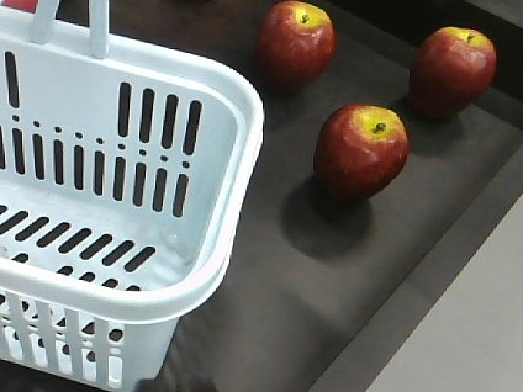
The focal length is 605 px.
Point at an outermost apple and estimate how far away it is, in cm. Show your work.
Location: (454, 69)
Edge pixels: (449, 116), (457, 27)
Span in pixels = √((457 - 449)² + (116 - 27)²) = 89 px
True span ≈ 8.4 cm
Distance = focal length · true span / span in pixels = 605 · 8.4 / 89 = 57.1 cm
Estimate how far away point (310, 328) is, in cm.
46.0
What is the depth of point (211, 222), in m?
0.321
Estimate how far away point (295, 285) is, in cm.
48.3
